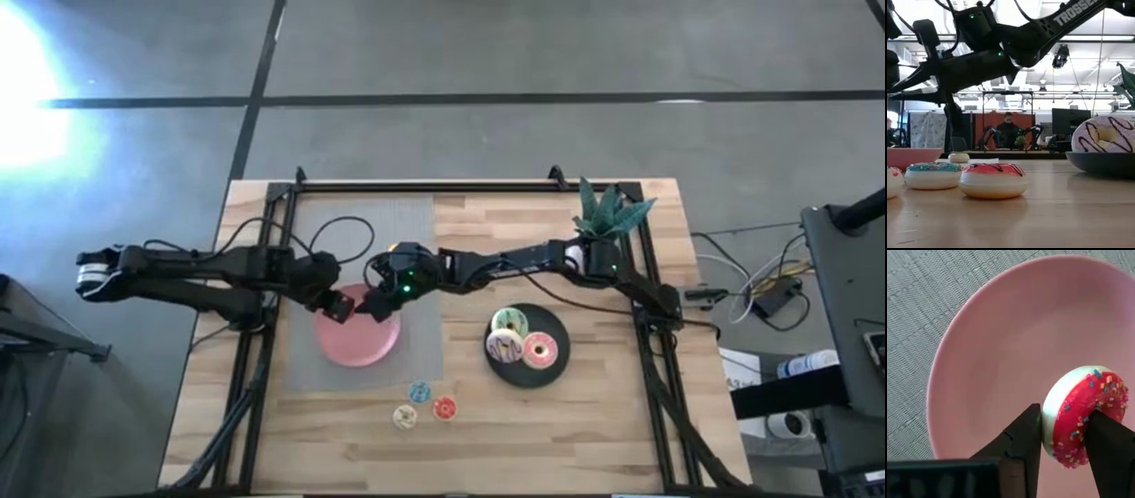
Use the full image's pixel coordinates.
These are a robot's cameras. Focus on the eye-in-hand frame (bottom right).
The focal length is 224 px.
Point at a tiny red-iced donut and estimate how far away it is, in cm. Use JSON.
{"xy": [1071, 410], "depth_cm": 8.8}
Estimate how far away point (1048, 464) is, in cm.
18.6
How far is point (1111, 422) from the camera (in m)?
0.085
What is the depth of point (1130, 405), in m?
0.219
